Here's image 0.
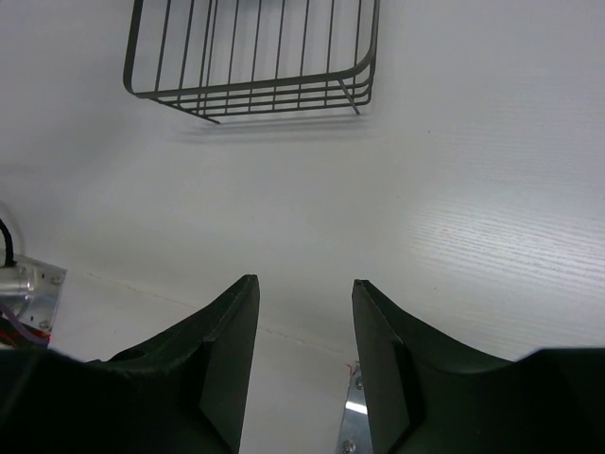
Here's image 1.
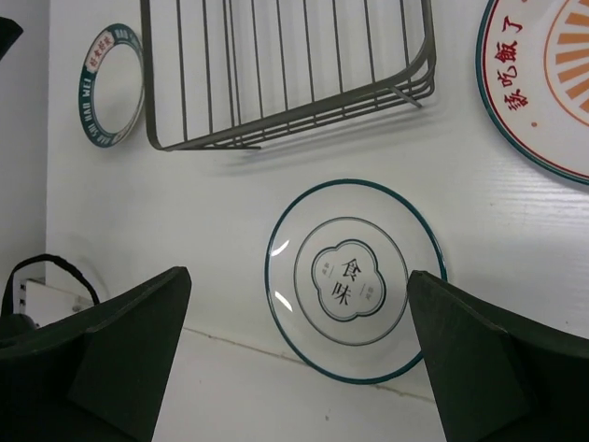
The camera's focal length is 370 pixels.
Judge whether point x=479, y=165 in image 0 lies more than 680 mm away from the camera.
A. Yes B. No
B
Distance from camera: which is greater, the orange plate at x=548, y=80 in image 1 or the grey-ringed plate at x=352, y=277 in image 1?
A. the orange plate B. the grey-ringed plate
B
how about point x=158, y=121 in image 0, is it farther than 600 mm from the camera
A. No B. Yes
A
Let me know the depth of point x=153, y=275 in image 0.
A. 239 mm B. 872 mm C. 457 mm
C
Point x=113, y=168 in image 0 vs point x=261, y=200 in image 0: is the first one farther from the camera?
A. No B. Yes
B
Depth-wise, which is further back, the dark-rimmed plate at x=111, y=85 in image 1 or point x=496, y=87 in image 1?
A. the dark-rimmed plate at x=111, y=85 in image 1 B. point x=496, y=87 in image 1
A
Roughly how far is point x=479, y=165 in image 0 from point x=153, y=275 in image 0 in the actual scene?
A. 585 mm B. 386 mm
B
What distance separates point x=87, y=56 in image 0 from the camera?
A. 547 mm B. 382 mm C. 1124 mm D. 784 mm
A
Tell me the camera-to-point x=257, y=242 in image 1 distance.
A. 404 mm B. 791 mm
A
